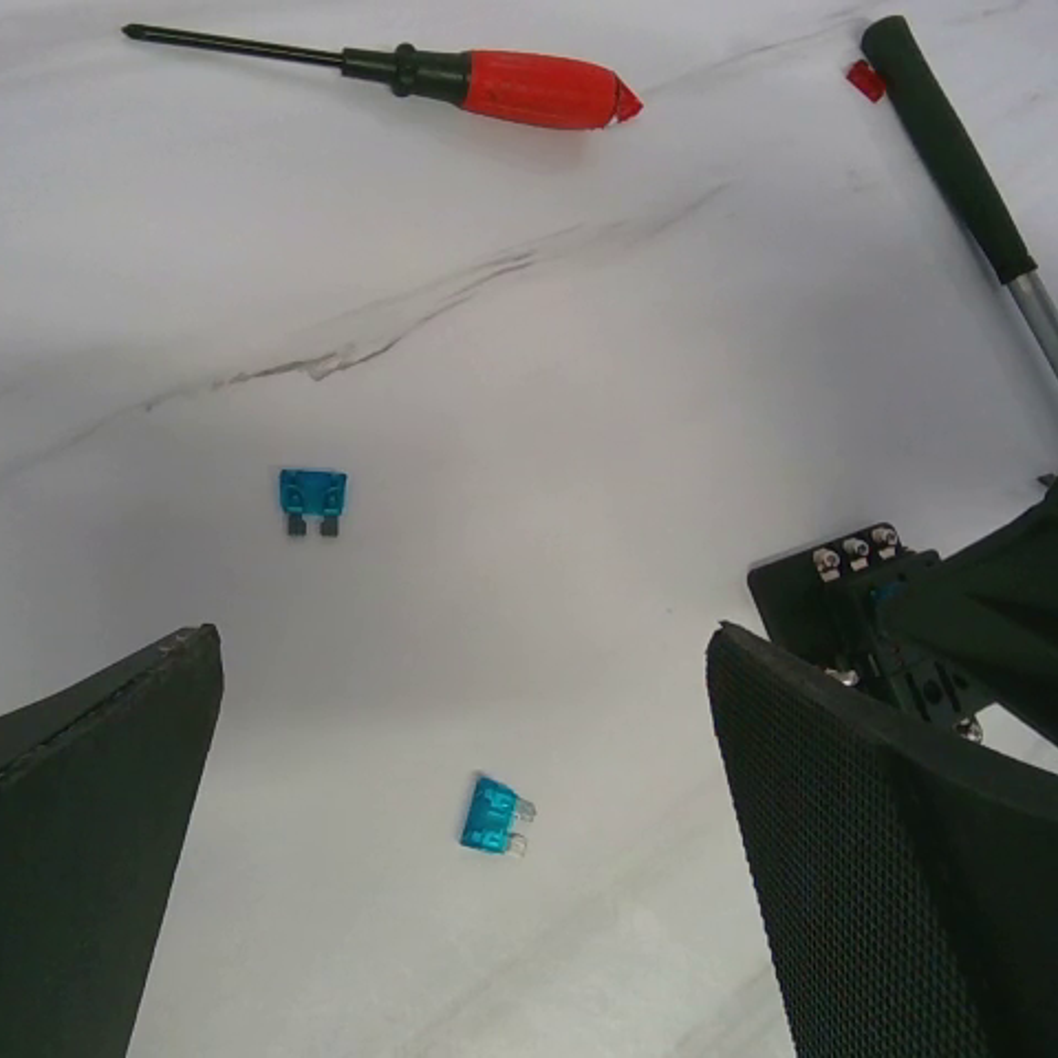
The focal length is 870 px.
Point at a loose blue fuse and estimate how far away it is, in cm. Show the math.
Position in the image: (497, 818)
Opposite edges: (488, 854), (508, 786)
Size in the image = √((508 - 488)² + (854 - 786)²) = 71 px
Actual size ≈ 1.9 cm
Distance = focal length × actual size / size in the image = 870 × 1.9 / 71 = 23.3 cm
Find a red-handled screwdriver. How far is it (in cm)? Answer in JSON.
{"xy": [422, 76], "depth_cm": 28.9}
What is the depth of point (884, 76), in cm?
39.2
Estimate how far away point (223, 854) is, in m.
0.215
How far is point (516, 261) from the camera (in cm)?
29.5
